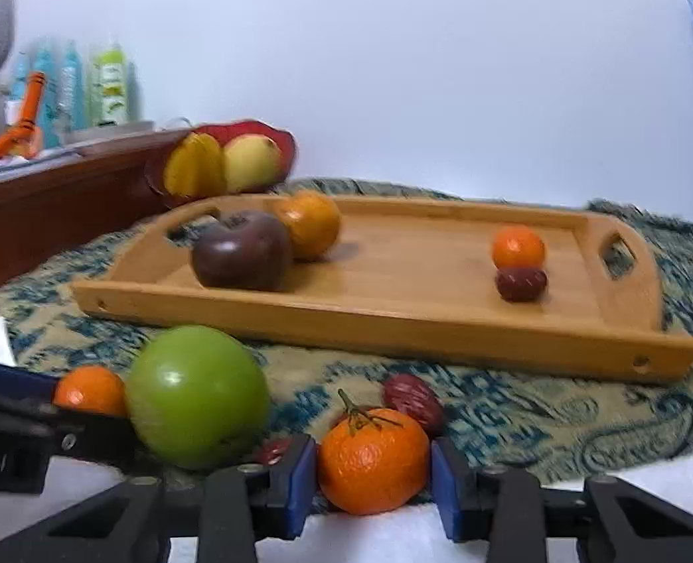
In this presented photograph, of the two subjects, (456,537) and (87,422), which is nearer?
(456,537)

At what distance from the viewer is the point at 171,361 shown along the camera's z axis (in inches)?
6.12

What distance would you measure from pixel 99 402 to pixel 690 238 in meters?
0.61

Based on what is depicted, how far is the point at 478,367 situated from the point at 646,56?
685mm

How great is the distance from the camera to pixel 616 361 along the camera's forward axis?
206mm

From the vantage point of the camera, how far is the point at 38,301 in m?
0.36

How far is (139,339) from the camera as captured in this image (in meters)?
0.28

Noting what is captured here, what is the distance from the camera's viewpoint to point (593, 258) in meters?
0.34

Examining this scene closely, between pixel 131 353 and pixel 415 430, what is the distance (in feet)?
0.65

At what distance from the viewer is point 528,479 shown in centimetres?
8.8

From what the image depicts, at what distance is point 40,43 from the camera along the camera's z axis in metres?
0.66

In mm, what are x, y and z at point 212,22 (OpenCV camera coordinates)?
(-258, -497, 827)

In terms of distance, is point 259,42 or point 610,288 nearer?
point 610,288

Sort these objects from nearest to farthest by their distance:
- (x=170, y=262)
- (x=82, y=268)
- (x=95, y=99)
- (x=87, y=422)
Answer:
(x=87, y=422) → (x=170, y=262) → (x=82, y=268) → (x=95, y=99)

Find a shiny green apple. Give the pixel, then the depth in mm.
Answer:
[198, 395], 150 mm

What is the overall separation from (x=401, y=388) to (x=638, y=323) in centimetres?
12.8

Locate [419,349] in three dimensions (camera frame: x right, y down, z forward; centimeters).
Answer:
(3.6, 3.3, 23.9)

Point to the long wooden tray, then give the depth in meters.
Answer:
(380, 319), 0.238 meters

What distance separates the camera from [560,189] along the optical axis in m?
0.73
